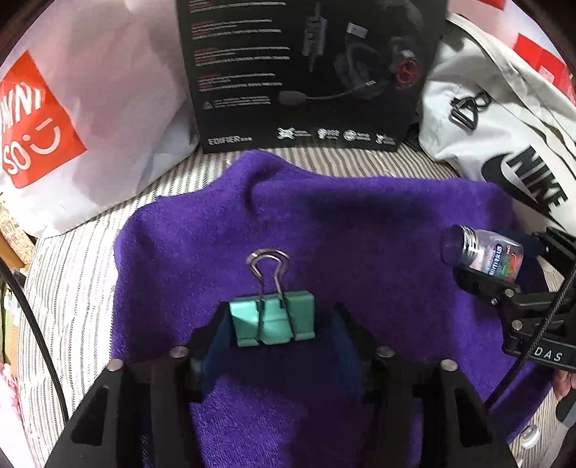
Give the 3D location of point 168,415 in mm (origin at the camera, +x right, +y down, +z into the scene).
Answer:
(-33, 49, 41)

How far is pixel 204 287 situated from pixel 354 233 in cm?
10.3

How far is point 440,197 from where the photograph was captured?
149mm

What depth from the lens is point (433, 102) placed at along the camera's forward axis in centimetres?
17.3

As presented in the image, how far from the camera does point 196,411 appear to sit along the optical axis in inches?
3.40

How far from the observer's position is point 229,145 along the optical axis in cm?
19.8

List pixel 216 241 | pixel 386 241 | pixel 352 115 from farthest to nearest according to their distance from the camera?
pixel 352 115
pixel 386 241
pixel 216 241

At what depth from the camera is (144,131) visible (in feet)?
0.440

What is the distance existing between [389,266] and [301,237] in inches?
2.43

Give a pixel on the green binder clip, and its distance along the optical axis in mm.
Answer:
(273, 323), 106 mm

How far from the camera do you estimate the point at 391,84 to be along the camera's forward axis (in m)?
0.155

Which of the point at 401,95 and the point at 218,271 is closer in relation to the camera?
the point at 218,271

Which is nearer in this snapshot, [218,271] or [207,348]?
[207,348]

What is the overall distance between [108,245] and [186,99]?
14.0cm

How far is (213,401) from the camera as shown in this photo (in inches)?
3.60

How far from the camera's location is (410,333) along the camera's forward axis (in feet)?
0.380

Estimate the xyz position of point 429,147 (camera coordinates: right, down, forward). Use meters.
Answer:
(0.164, -0.104, 0.214)

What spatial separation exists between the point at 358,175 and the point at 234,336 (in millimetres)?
167
